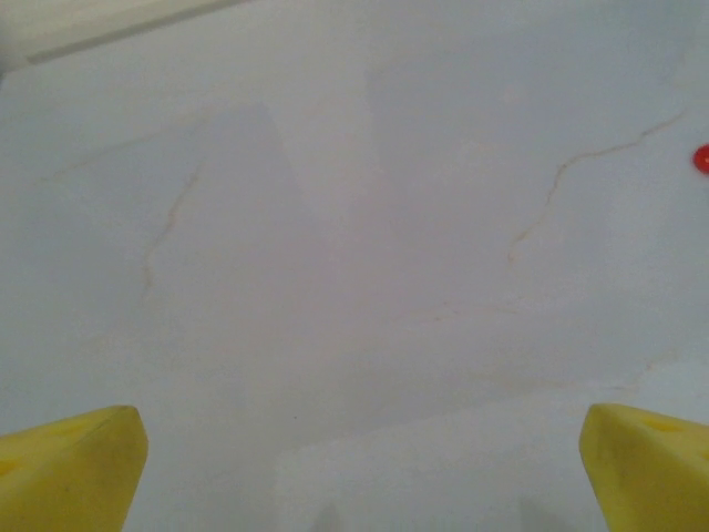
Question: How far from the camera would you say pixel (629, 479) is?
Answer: 78 mm

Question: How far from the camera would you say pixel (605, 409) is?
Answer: 85 mm

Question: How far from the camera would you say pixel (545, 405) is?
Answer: 156 mm

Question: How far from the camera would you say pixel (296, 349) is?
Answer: 188 mm

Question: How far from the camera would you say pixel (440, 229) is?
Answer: 209 mm

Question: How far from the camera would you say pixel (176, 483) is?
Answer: 166 mm

